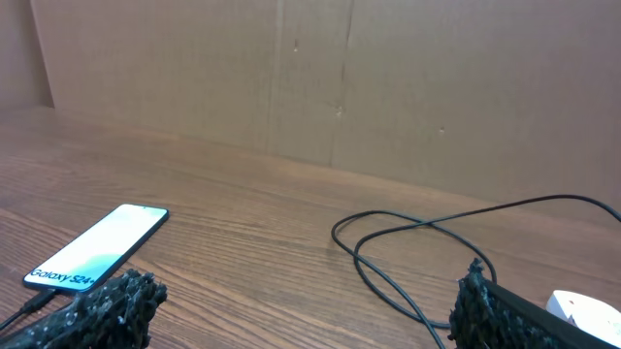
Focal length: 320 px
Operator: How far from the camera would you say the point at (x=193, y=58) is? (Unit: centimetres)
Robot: 68.4 cm.
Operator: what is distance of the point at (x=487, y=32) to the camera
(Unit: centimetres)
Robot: Somewhere near 49.6 cm.
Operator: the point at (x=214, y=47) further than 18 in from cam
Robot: yes
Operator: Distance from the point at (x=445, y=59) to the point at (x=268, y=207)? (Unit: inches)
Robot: roughly 15.2 in
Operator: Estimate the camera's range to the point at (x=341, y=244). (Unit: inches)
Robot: 16.4 in, roughly.
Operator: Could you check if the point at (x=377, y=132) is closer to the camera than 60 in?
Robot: yes
